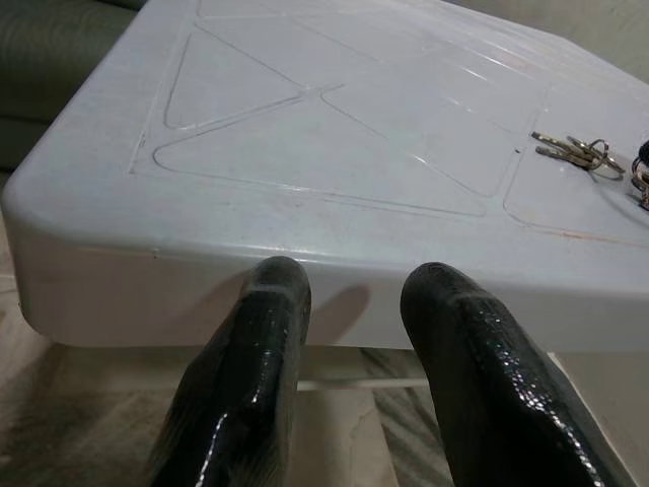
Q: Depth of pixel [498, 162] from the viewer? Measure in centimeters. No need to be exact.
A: 23
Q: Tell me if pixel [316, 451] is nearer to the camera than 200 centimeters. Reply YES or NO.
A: YES
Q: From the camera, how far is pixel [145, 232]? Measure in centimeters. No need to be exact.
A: 11
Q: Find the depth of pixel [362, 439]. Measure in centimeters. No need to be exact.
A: 85
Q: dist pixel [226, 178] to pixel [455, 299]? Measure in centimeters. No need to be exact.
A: 10
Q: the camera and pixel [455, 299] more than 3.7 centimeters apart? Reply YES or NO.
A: YES
